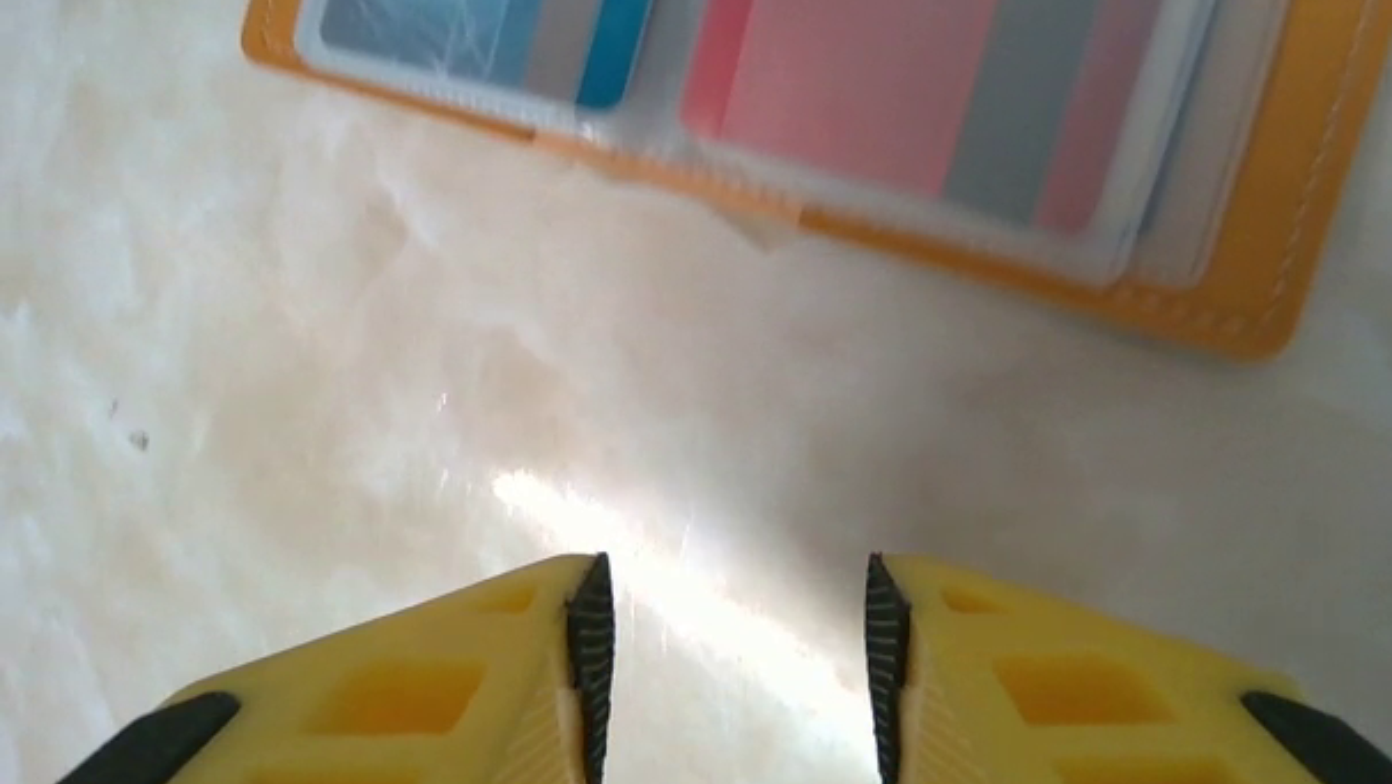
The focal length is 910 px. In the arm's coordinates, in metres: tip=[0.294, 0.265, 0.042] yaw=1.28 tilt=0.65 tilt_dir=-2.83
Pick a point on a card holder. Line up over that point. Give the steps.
Card holder: pixel (952, 28)
Spot straight below the gripper: (828, 537)
Error right in the picture ≈ 0.018 m
Error up in the picture ≈ 0.066 m
Picture right, in the arm's axes = (cos(yaw), sin(yaw)) = (cos(1.28), sin(1.28)) = (0.287, 0.958)
Picture up, in the arm's axes = (-sin(yaw), cos(yaw)) = (-0.958, 0.287)
Move = error right × picture right + error up × picture up = 0.018 × (0.287, 0.958) + 0.066 × (-0.958, 0.287) = (-0.058, 0.036) m
Goal = tip + move = (0.294, 0.265) + (-0.058, 0.036) = (0.236, 0.301) m
Length of the move = √((-0.058)² + 0.036²) = 0.068 m
Lined up to begin with (within 0.02 m)? 0.068 ≥ 0.02, so no
